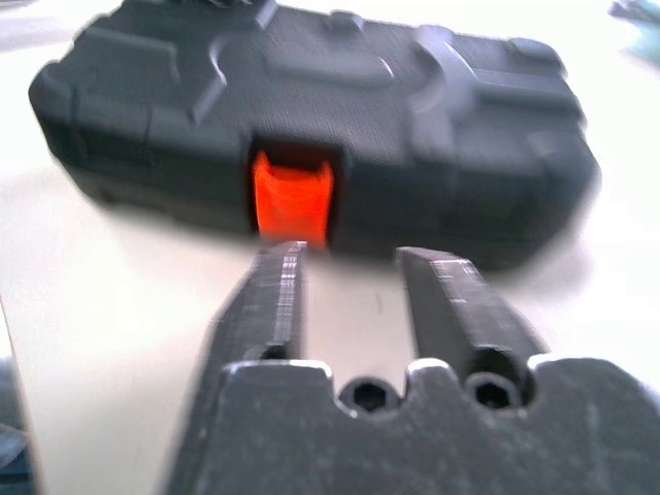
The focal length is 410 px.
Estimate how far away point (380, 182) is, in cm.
14.2
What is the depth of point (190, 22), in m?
0.184
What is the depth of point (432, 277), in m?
0.082
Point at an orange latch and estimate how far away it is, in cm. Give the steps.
Location: (294, 196)
Edge pixels: (255, 193), (329, 205)
Size in pixels = sqrt((329 - 255)**2 + (205 - 193)**2) = 75 px
Actual size ~ 2.8 cm
Distance = focal length * actual size / size in pixels = 410 * 2.8 / 75 = 15.3 cm
